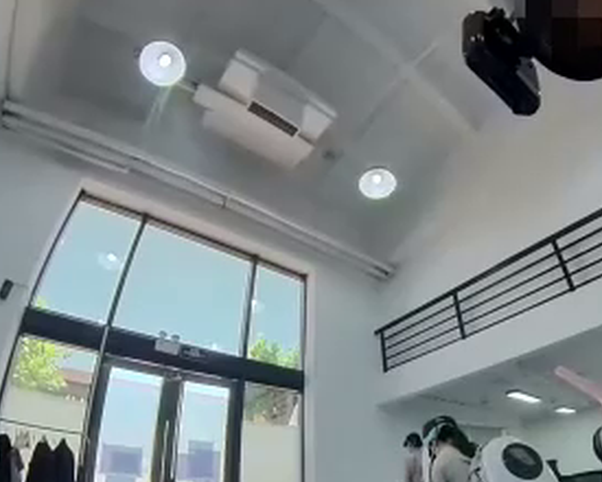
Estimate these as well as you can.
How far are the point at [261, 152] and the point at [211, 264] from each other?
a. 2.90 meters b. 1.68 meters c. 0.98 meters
b.
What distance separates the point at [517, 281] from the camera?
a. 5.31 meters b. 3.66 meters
b.
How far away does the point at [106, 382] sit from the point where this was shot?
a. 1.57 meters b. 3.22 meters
b.
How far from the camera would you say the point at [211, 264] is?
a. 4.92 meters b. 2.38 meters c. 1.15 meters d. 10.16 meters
a.
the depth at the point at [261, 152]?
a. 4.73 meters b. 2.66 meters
a.
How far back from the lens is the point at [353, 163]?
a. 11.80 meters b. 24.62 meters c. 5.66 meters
c.
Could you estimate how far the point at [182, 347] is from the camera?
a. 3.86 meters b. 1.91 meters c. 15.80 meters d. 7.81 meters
a.
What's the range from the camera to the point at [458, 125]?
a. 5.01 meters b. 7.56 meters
a.
